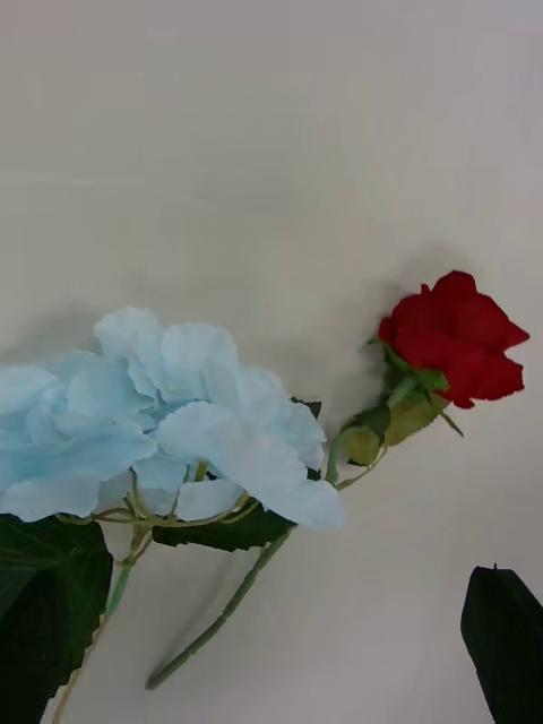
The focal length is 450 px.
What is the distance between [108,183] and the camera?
20.7 centimetres

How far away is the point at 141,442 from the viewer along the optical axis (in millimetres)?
171

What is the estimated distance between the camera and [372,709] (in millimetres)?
367

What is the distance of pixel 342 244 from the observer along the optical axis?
0.887ft

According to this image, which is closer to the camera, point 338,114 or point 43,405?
point 43,405

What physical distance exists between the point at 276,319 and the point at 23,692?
205mm

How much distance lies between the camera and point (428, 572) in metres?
0.365

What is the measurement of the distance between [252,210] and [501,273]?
0.695ft

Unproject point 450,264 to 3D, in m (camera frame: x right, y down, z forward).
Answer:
(0.129, -0.070, 0.313)

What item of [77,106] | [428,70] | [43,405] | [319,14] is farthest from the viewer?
[428,70]

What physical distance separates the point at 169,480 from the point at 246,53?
212 mm

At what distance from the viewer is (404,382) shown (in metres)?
0.272

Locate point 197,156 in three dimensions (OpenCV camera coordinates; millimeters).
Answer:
(-36, -104, 223)

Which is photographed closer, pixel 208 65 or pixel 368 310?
pixel 208 65

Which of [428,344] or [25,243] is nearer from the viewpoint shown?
[25,243]

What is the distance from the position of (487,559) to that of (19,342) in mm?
414

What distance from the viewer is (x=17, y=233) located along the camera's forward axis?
195 mm

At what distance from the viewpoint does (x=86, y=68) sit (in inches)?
7.67

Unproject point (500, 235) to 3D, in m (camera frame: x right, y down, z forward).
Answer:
(0.174, -0.095, 0.331)

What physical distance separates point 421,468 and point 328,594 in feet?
0.377

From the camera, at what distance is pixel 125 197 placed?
0.212 m

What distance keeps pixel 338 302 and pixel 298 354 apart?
0.138 feet

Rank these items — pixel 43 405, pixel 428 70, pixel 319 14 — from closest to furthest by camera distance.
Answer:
pixel 43 405, pixel 319 14, pixel 428 70
